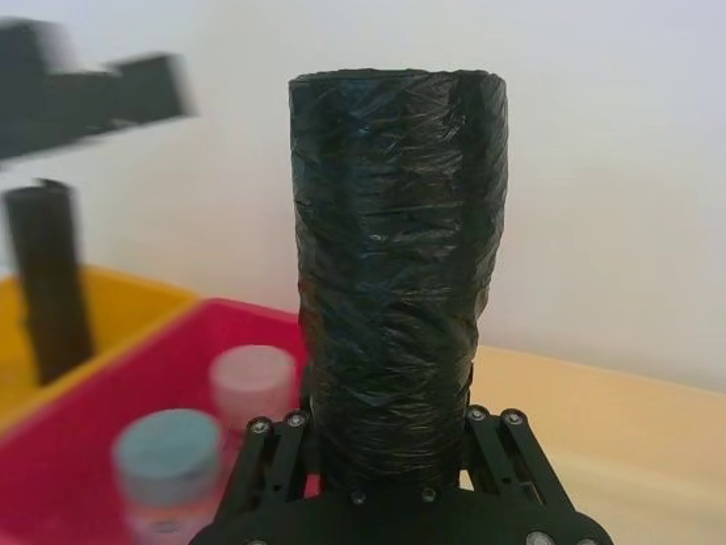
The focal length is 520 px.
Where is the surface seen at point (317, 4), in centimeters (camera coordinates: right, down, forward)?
(-3.7, -21.3, 40.4)

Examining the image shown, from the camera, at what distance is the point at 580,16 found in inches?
13.57

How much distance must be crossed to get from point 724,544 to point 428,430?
1.026 feet

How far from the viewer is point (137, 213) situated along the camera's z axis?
0.538 metres

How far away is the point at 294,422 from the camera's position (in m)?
0.150

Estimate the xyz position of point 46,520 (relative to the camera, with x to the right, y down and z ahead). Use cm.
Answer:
(-18.7, 14.7, 30.5)

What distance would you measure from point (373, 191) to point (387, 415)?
5.6cm

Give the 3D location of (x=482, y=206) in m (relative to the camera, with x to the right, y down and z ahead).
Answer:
(0.025, -0.014, 0.106)

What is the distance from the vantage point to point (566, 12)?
0.347 m

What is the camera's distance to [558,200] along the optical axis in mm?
389

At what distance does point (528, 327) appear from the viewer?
43.1cm

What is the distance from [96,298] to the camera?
1.446ft

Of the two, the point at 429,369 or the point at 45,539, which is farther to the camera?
the point at 45,539

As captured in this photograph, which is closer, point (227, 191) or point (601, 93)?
point (601, 93)

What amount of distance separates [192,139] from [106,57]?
0.382ft

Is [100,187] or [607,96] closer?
[607,96]

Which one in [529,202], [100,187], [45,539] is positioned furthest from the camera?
[100,187]

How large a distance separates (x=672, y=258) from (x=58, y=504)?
0.441m

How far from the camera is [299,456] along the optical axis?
14.1 centimetres

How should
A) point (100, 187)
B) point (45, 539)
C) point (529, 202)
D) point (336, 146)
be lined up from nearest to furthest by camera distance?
point (336, 146), point (45, 539), point (529, 202), point (100, 187)

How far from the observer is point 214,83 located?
1.493 feet

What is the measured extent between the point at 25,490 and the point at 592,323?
40.1 centimetres

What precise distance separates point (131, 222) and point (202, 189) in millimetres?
103
